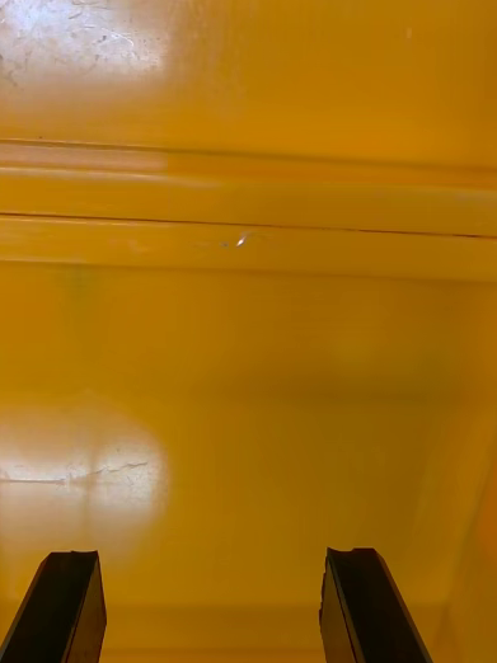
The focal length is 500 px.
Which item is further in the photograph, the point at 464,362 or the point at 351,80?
the point at 464,362

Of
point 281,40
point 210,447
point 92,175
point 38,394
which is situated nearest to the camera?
point 92,175

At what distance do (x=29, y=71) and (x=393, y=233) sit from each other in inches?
6.14

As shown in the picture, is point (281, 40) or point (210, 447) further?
point (210, 447)

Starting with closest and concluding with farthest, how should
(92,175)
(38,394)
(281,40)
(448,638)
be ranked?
(92,175) < (281,40) < (38,394) < (448,638)

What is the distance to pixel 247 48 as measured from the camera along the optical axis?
200mm

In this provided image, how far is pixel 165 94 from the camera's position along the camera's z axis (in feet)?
0.665

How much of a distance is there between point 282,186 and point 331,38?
88 millimetres

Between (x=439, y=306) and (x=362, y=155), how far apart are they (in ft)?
0.272

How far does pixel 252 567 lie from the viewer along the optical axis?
300 millimetres

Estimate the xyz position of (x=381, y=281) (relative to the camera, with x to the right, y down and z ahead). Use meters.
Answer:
(0.063, -0.024, 0.241)

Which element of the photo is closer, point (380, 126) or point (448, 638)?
point (380, 126)

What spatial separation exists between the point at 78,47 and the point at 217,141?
0.217ft

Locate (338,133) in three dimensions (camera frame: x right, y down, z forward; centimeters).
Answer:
(3.8, -8.4, 21.5)

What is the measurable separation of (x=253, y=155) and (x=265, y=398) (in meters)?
0.118

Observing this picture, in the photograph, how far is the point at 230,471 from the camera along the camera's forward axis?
10.76 inches

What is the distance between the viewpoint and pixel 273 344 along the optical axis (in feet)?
0.813

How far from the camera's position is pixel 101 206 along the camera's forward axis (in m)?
0.154

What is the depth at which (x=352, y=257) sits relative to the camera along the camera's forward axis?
0.168 metres

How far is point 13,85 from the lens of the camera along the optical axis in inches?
7.69

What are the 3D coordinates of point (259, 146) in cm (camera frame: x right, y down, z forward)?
(0.5, -7.9, 21.4)

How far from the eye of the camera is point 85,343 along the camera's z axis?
0.781 ft
